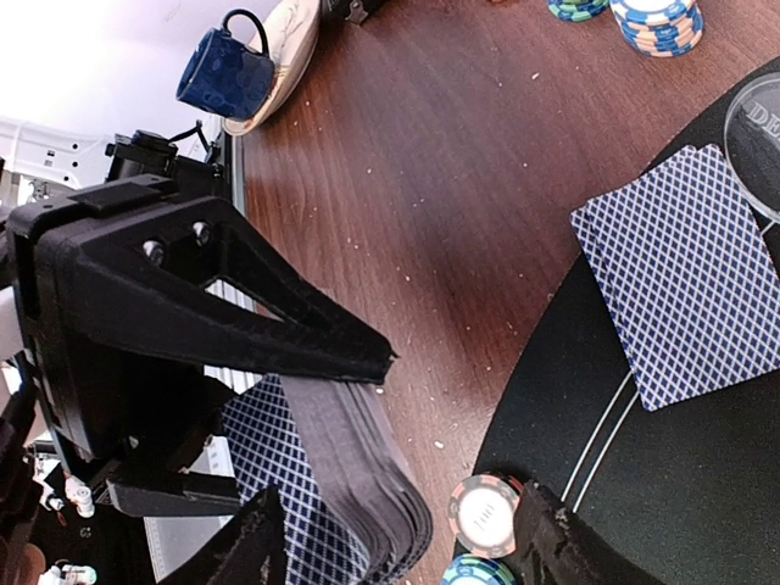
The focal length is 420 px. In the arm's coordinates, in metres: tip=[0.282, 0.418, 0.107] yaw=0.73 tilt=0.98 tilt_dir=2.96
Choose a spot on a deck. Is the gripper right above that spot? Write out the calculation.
Deck: at (366, 475)
Where the gripper would land: (403, 511)
Gap right in the image ≈ 0.013 m (as if seen from straight overhead; perspective puts the point's pixel left of the landing spot)
Gap up in the image ≈ 0.013 m
Image right, in the arm's axes = (cos(yaw), sin(yaw)) = (cos(0.73), sin(0.73)) = (0.745, 0.667)
Image up, in the arm's axes = (-sin(yaw), cos(yaw)) = (-0.667, 0.745)
Move = gap right × image right + gap up × image up = 0.013 × (0.745, 0.667) + 0.013 × (-0.667, 0.745) = (0.001, 0.018) m
Target = tip + move = (0.282, 0.418) + (0.001, 0.018) = (0.283, 0.436) m
Distance to move = √(0.001² + 0.018²) = 0.018 m
Lined up (within 0.02 m)? 0.018 < 0.02, so yes
